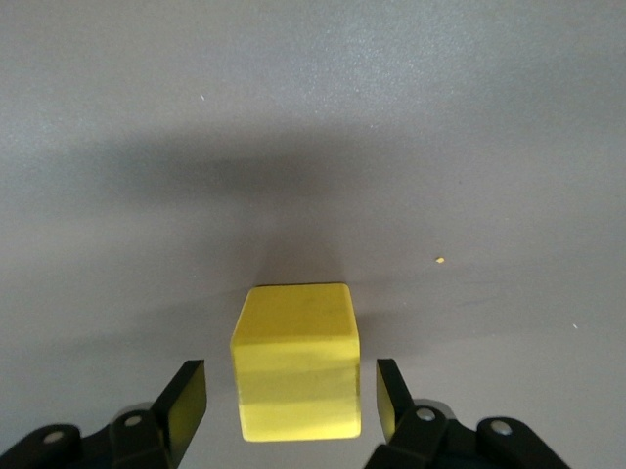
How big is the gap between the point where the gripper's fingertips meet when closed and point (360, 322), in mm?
51

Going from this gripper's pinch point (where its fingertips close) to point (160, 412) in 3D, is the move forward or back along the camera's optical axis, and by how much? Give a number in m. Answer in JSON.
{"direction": "back", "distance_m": 0.047}

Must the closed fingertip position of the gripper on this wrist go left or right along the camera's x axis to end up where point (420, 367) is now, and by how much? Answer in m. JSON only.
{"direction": "right", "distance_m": 0.068}

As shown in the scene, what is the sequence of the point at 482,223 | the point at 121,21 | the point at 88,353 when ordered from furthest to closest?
the point at 88,353
the point at 482,223
the point at 121,21

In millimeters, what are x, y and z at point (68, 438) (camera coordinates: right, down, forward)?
(-66, 54, 101)

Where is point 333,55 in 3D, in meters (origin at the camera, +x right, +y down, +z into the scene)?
(0.007, -0.076, 0.159)

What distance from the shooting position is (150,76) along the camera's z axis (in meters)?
0.162

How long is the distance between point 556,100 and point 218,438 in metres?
0.250

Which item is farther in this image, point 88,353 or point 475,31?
point 88,353

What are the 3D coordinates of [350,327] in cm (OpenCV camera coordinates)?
(1.4, 3.8, 15.5)

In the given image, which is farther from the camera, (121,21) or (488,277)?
(488,277)

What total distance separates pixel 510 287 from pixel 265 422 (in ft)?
0.445

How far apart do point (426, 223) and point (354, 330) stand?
65 millimetres

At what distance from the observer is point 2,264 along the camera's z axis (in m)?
0.189

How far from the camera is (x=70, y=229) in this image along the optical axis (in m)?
0.183

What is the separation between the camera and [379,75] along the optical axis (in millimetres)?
161

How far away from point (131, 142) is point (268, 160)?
0.205 feet

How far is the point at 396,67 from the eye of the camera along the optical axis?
16.1 cm

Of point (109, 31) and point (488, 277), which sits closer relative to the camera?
point (109, 31)

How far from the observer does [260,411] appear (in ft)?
0.521

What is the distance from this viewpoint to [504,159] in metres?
0.172

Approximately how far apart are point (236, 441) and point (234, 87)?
0.197 meters

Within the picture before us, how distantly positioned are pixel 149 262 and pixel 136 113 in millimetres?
71

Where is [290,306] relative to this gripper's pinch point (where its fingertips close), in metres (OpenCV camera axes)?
(-0.001, -0.027, 0.010)

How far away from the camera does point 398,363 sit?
20.7cm

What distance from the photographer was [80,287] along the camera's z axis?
0.633ft

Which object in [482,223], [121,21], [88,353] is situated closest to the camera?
[121,21]
